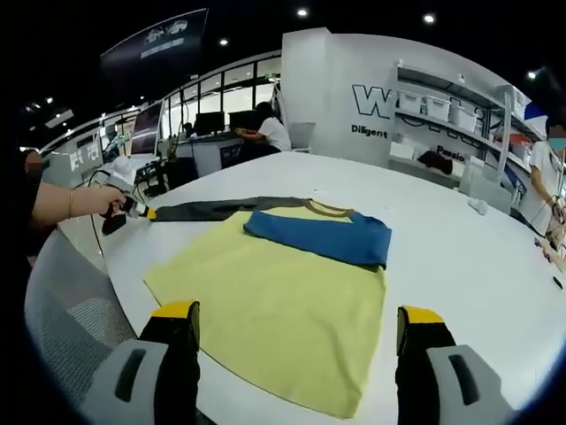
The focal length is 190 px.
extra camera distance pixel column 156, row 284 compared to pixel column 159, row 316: 0.081 meters
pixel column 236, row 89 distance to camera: 1.538 meters
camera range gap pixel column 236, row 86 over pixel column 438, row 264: 1.400 meters
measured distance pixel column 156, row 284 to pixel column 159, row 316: 0.111 meters
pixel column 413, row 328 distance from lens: 0.070 meters
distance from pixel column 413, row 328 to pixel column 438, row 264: 0.135 meters
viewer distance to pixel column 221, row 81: 1.546 meters
